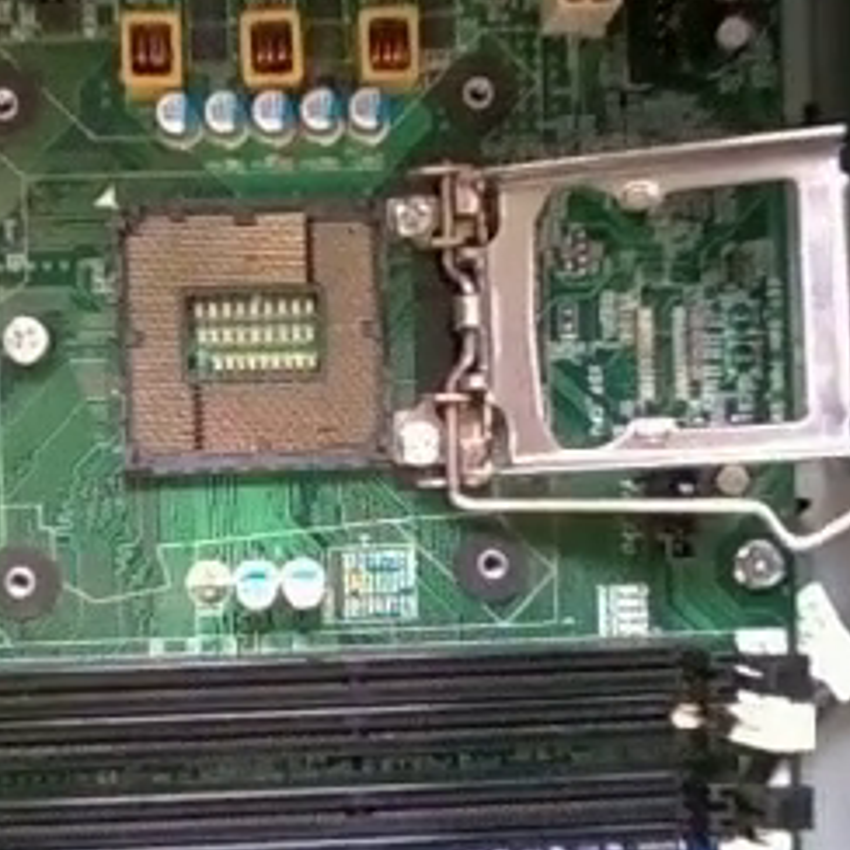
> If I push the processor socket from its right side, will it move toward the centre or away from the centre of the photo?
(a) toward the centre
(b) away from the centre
b
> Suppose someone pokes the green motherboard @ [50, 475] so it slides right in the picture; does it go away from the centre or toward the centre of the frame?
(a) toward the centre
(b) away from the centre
a
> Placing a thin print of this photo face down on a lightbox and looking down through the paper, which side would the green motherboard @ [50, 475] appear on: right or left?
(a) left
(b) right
b
